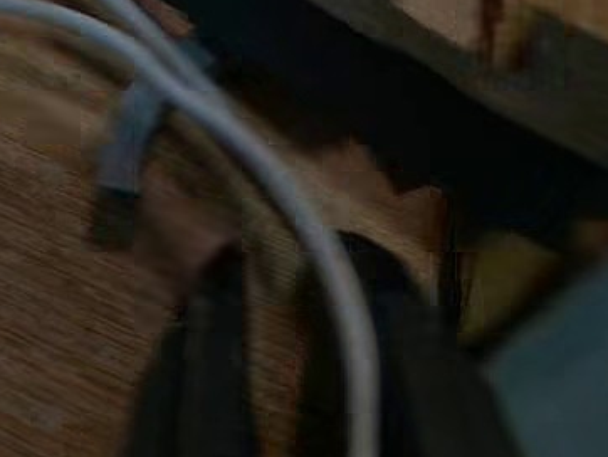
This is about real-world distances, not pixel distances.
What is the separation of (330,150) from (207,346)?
52 millimetres

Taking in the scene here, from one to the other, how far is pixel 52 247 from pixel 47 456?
29 mm

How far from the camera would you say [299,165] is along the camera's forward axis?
0.114m

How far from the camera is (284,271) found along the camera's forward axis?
0.101 meters

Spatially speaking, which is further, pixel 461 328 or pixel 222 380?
pixel 461 328

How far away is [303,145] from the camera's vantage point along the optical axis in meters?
0.118

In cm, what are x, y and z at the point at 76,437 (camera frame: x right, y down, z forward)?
(-3.1, 2.9, 9.4)

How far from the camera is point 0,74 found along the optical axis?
0.107m

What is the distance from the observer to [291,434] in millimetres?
94

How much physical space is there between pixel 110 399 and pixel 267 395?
27 mm

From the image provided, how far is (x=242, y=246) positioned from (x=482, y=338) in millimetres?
51

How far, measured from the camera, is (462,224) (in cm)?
12.4

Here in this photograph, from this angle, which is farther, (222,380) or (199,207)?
(199,207)

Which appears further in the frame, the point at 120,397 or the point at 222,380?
the point at 120,397

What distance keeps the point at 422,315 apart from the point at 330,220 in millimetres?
24

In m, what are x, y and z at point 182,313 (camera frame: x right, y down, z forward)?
(-0.017, 0.011, 0.094)

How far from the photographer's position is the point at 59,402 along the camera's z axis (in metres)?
0.095

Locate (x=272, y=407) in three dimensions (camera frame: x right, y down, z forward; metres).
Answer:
(-0.004, 0.024, 0.096)

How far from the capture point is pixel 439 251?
0.377ft

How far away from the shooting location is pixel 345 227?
4.33 inches
